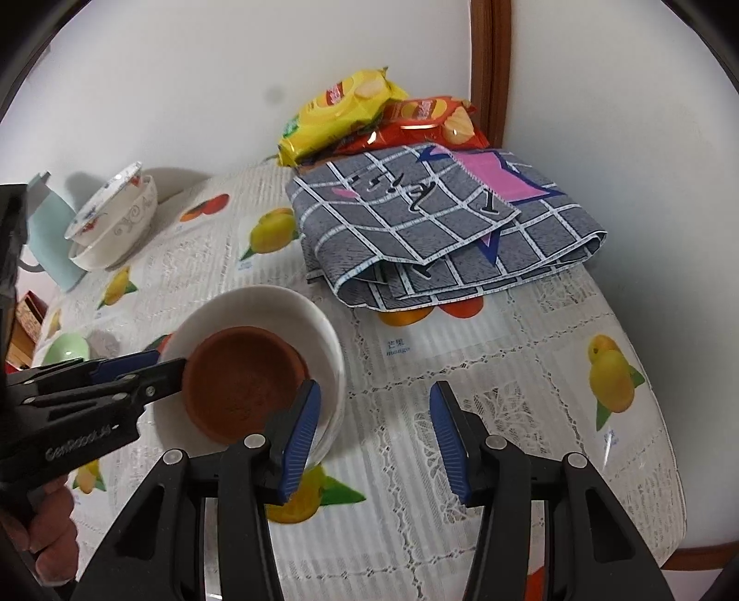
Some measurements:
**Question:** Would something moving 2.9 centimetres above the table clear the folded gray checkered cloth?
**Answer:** Nope.

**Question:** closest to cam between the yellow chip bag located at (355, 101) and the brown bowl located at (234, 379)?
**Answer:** The brown bowl, it seems.

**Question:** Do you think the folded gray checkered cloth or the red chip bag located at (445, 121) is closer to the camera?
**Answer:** Should be the folded gray checkered cloth.

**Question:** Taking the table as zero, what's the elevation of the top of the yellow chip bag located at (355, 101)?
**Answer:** Its top is 11.4 centimetres up.

